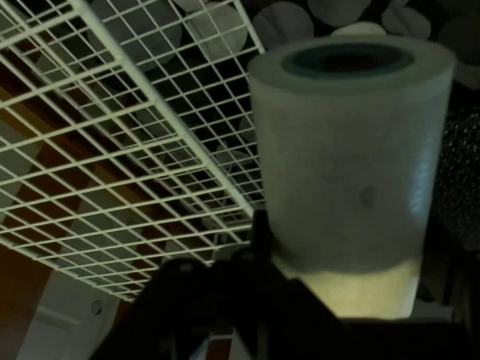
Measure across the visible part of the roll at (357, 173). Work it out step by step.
Physical size ≈ 5.6 cm
Opposite edges: (260, 158), (432, 186)
Apparent size = √((432 − 260)² + (186 − 158)²) = 174 px
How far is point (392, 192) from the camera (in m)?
0.117
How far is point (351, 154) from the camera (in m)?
0.108
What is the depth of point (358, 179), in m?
0.112
